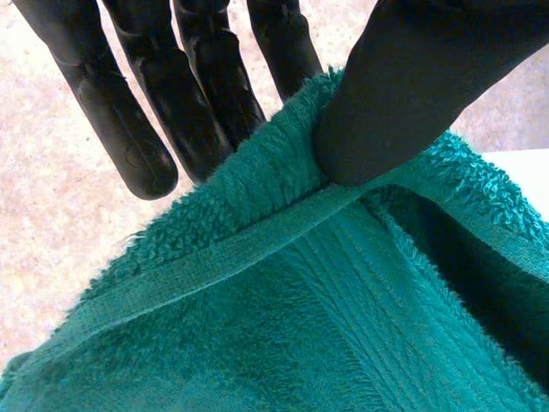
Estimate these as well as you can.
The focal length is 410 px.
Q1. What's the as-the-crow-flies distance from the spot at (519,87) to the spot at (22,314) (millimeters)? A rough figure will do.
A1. About 1214mm.

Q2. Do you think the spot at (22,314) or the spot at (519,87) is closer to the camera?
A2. Closer: the spot at (22,314)

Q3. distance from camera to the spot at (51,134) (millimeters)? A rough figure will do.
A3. It's roughly 621mm from the lens.

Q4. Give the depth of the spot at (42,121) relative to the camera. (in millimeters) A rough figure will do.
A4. Its depth is about 614mm.

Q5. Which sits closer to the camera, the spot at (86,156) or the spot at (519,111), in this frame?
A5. The spot at (86,156) is the nearer one.

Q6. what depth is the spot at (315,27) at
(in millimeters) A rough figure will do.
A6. It's 806mm away.

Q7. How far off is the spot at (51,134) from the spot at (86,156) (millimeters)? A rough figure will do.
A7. Roughly 60mm in a straight line.

